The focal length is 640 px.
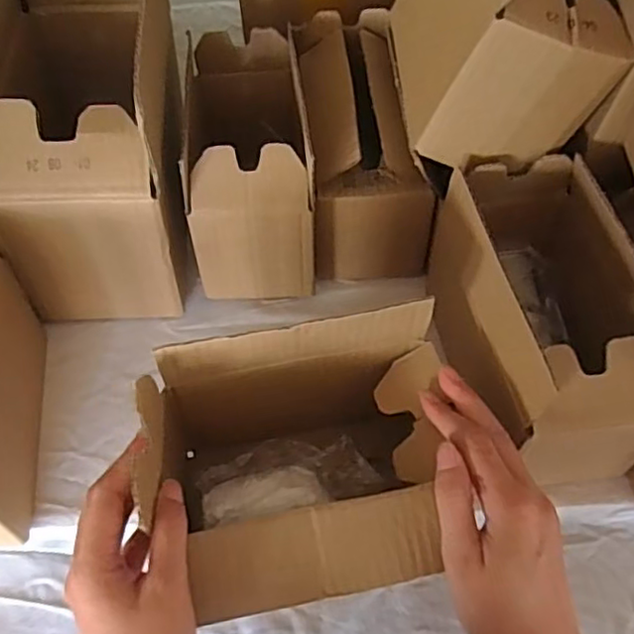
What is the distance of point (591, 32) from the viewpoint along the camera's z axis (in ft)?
1.241

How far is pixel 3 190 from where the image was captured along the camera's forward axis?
41.9 centimetres

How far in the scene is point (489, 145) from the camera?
433 mm

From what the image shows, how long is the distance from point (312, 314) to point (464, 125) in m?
0.216

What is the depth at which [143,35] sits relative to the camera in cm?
42.4

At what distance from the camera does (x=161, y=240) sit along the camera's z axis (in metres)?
0.469

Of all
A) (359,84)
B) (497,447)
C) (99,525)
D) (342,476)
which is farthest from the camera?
(359,84)

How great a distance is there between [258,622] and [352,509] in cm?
14.0

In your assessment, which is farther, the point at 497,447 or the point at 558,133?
the point at 558,133

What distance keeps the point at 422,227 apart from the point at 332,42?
0.188m

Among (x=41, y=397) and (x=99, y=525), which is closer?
(x=99, y=525)

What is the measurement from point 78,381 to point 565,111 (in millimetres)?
423

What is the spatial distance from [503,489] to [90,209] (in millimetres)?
318

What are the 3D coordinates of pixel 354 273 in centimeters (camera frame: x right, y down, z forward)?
(3.3, -3.9, 56.8)

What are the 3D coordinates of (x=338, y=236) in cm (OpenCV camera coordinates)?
(1.8, -6.7, 52.7)

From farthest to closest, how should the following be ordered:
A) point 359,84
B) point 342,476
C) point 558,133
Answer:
point 359,84
point 342,476
point 558,133

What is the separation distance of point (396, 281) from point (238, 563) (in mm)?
293

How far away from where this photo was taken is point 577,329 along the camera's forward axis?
0.496 metres

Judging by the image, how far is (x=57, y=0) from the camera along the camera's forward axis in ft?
1.738

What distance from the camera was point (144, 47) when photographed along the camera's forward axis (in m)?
0.424

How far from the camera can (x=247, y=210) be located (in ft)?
1.560

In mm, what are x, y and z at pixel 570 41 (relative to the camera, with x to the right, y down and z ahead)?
(147, -161, 372)

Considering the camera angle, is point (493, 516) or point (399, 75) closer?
point (493, 516)
